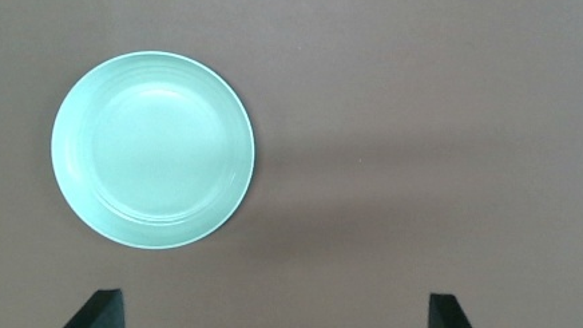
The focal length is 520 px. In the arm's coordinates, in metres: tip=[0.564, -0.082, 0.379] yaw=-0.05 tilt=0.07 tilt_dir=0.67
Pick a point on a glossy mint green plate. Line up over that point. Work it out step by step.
Glossy mint green plate: at (153, 150)
Spot straight below the gripper: (283, 146)
Error right in the picture ~ -0.134 m
Error up in the picture ~ -0.002 m
Picture right, in the arm's axes = (cos(yaw), sin(yaw)) = (cos(-0.05), sin(-0.05)) = (0.999, -0.050)
Picture up, in the arm's axes = (-sin(yaw), cos(yaw)) = (0.050, 0.999)
Move = error right * picture right + error up * picture up = -0.134 * (0.999, -0.050) + (-0.002) * (0.050, 0.999) = (-0.134, 0.005) m
New position = tip + move = (0.564, -0.082) + (-0.134, 0.005) = (0.430, -0.077) m
Length of the move = sqrt((-0.134)**2 + 0.005**2) = 0.134 m
Lined up before moving (within 0.02 m)? 0.134 >= 0.02, so no
